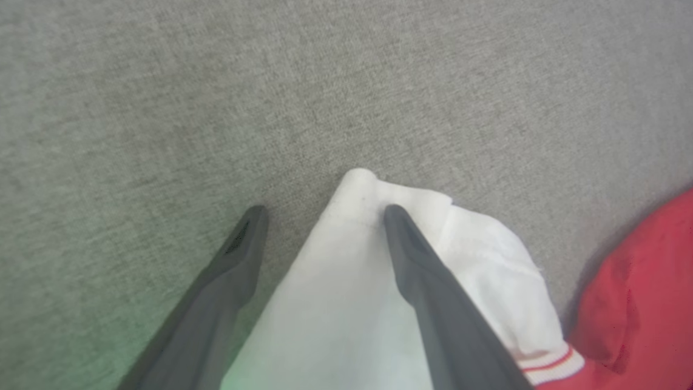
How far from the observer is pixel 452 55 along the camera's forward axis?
12.5 centimetres

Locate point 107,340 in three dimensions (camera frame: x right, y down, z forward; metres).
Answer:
(-0.070, 0.043, 0.083)

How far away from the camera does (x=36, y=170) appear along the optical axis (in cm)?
7.8

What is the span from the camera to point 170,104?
90 millimetres

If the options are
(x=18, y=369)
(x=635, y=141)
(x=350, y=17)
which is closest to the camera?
(x=18, y=369)

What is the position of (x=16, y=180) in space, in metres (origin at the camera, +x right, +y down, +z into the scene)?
(-0.092, -0.004, 0.076)

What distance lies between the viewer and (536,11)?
0.143 meters

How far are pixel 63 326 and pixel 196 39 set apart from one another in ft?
0.310

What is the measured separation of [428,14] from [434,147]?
55 millimetres

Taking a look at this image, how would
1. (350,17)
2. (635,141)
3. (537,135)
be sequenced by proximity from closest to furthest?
(350,17)
(537,135)
(635,141)

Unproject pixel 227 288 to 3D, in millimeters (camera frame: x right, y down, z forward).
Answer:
(-29, 22, 71)

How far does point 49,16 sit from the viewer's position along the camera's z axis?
8.0 cm

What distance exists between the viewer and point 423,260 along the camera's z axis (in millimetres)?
80

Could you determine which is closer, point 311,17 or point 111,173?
point 111,173

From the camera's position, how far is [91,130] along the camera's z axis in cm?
8.3

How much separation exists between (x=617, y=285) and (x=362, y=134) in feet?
0.460

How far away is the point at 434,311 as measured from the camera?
0.069 m

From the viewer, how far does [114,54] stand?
0.085m

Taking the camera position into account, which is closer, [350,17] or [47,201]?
[47,201]

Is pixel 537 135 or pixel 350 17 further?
pixel 537 135

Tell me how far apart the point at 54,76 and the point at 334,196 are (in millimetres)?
91

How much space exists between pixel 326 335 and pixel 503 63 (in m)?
0.136
